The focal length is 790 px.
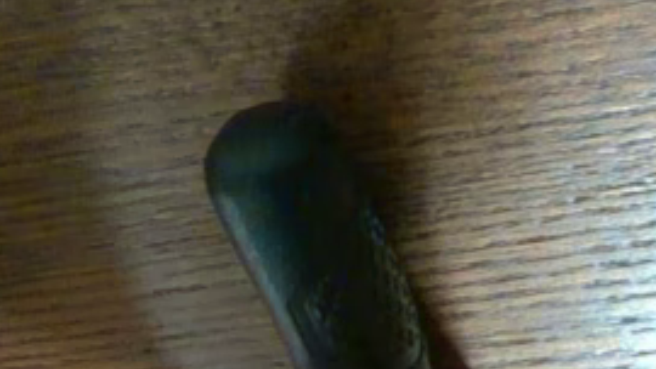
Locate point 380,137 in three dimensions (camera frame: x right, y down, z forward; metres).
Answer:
(0.006, -0.005, 0.086)

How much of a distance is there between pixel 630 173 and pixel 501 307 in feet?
0.071

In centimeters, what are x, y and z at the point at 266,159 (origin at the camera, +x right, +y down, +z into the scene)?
(-0.6, -0.3, 7.7)

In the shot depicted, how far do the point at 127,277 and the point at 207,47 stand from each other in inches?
1.22

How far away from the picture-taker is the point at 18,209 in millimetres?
96

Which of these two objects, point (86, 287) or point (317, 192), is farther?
point (86, 287)

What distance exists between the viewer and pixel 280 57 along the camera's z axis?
3.30 inches

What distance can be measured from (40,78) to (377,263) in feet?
0.139

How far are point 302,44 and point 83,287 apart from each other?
0.042m

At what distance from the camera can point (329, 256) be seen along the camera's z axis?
0.079 meters

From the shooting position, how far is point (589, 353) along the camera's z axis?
0.093 meters

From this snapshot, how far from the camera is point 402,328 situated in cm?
8.4

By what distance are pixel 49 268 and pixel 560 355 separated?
2.46 inches

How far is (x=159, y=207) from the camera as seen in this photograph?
0.093 metres

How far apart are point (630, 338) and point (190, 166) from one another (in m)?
0.055

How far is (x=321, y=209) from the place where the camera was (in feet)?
0.256

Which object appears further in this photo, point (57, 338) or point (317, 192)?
point (57, 338)

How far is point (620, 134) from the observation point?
3.22 inches

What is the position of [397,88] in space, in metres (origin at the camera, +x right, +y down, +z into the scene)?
(0.008, -0.010, 0.083)

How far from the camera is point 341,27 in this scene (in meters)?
0.081
